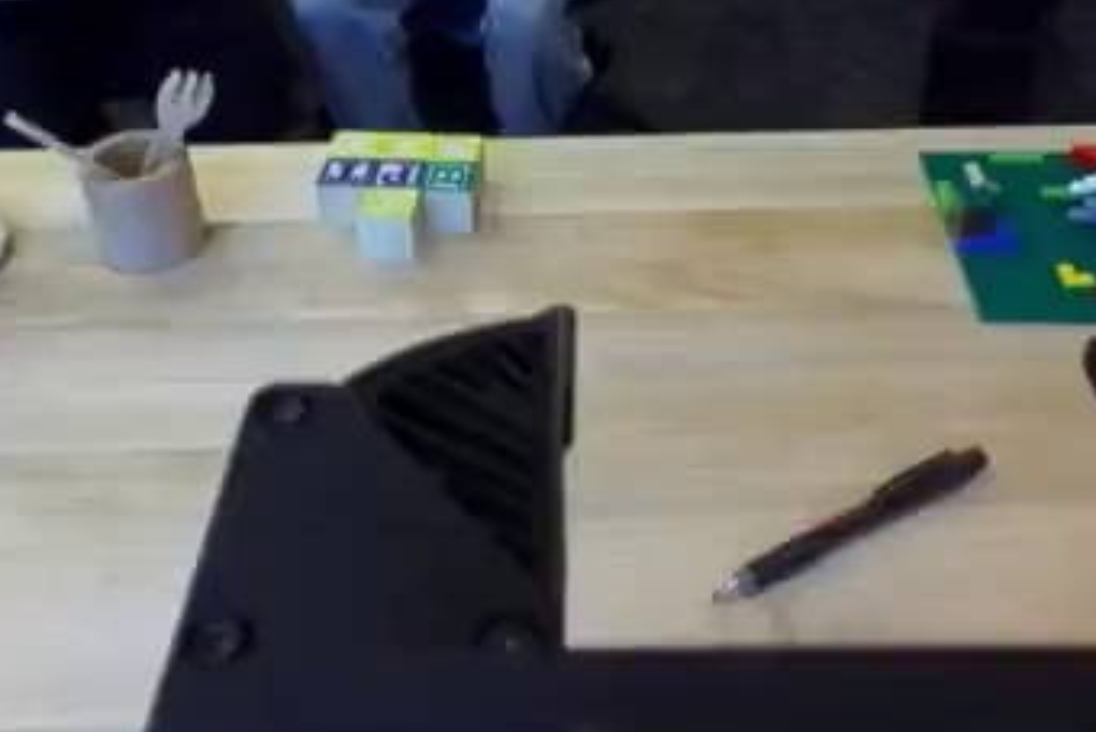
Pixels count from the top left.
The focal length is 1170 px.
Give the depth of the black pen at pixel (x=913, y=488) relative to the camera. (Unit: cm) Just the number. 51
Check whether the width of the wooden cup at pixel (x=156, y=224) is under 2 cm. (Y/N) N
